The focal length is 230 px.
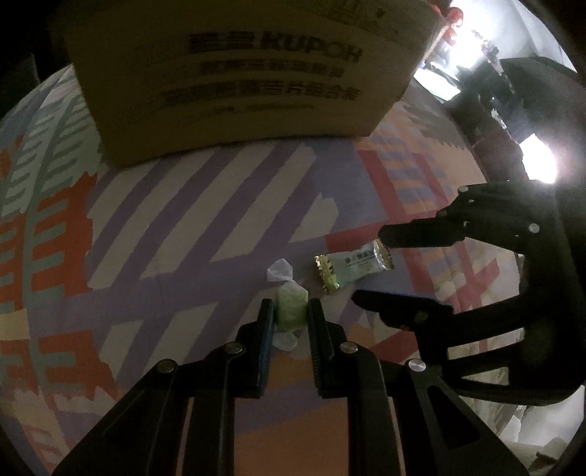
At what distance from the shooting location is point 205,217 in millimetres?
141

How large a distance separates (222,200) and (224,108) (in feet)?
0.207

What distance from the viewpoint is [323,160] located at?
0.588ft

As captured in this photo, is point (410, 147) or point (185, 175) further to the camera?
point (410, 147)

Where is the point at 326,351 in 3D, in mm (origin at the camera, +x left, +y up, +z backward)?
(-14, -39, -79)

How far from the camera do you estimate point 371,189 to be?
18.4 centimetres

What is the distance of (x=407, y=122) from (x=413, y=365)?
0.306 metres

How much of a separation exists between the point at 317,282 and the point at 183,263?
0.286 feet

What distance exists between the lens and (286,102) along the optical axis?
0.430ft

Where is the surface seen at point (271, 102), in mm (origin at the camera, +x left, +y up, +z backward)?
(13, 98, -128)

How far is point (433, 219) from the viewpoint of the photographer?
0.117 m

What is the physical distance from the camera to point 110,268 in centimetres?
11.4

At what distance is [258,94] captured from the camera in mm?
117

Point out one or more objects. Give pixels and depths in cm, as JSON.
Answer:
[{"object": "patterned tabletop", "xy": [164, 205], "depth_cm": 13.6}, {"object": "cardboard box", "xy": [238, 77], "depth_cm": 9.9}, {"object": "green twist-wrapped candy", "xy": [291, 306], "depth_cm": 11.9}]

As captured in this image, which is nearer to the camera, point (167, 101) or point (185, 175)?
point (167, 101)

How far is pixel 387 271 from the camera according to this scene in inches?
6.42

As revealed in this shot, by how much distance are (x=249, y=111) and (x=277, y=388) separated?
7.09 inches

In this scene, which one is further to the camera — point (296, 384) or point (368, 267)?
point (368, 267)
